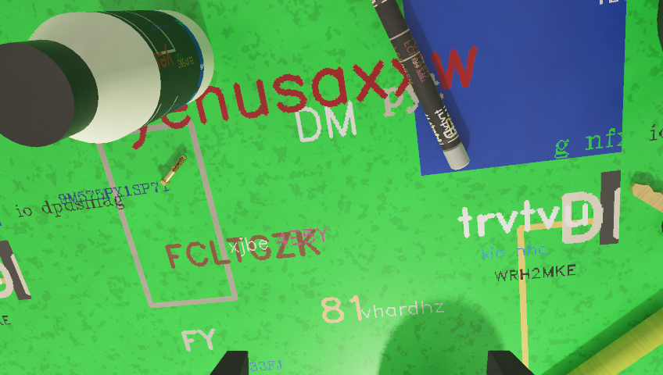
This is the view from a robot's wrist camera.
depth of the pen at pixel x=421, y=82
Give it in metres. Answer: 0.224 meters
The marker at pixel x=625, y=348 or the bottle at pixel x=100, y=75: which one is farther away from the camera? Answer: The marker
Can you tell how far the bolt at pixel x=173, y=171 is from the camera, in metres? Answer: 0.258 meters
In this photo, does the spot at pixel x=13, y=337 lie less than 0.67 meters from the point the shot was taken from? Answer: Yes
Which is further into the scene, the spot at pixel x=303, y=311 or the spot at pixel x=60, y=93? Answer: The spot at pixel x=303, y=311
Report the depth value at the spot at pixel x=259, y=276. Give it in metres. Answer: 0.279 meters
